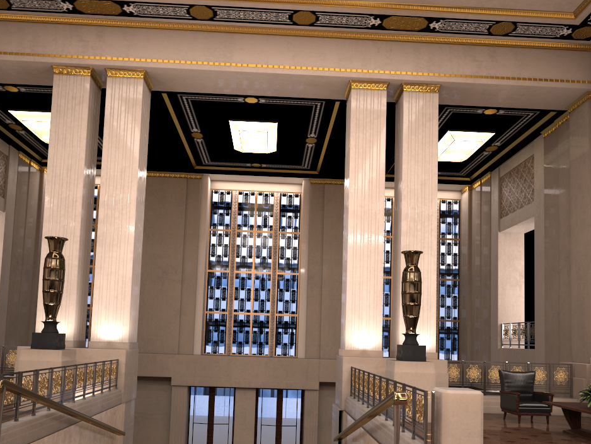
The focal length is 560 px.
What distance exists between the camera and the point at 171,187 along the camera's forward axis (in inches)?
694

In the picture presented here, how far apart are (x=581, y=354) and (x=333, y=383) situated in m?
7.95

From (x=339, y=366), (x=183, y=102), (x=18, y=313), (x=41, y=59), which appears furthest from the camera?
(x=18, y=313)

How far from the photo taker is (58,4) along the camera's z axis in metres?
10.7

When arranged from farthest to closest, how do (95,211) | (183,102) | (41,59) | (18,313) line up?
(95,211) > (18,313) > (183,102) > (41,59)

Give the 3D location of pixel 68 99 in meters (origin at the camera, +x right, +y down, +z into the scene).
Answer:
(-4.38, -2.33, 11.04)

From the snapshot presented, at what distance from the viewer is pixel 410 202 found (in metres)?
10.9

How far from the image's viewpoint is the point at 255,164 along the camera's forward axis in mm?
17168

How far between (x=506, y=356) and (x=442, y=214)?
5527mm

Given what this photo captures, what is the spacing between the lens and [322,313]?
671 inches

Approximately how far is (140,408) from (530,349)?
11285 millimetres

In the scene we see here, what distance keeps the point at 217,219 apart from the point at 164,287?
2.84 m

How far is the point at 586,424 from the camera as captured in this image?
29.4 ft

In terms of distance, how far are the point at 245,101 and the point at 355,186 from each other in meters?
3.55

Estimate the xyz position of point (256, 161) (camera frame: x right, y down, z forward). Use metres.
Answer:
(-1.16, -1.77, 16.93)

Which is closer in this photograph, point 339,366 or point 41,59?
point 339,366

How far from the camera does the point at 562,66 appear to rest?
11.5 meters

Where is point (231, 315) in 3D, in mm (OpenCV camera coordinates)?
(-2047, 2965, 17525)

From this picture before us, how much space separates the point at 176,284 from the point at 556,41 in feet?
38.4

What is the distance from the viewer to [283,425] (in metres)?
16.4

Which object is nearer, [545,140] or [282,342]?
[545,140]

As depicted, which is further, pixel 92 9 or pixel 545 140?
pixel 545 140

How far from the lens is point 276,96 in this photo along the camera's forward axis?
12184 millimetres
